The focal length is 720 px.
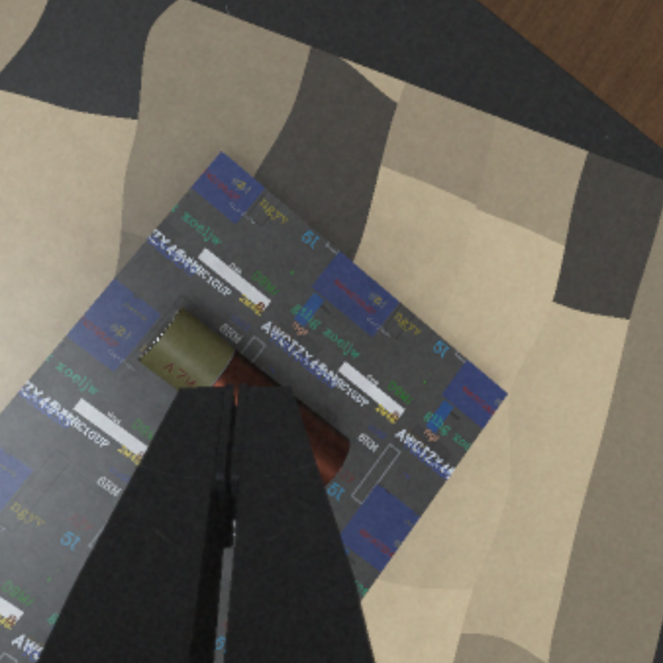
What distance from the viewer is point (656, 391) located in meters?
0.29

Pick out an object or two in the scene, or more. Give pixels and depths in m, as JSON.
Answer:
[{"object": "book", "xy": [89, 430], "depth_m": 0.231}, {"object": "battery", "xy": [220, 363], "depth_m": 0.220}]

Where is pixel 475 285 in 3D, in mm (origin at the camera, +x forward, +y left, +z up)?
(271, -54, 18)

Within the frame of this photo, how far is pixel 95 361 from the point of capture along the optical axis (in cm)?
22.9

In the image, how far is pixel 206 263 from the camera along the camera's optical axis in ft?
0.77

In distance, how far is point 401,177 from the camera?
10.22 inches

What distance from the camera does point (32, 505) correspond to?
22.9cm

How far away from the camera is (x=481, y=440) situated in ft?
0.91

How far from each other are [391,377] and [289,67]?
0.375ft

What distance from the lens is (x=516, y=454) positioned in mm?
281

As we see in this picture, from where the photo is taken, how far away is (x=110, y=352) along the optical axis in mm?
230

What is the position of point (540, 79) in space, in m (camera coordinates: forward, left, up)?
(0.272, -0.080, 0.097)
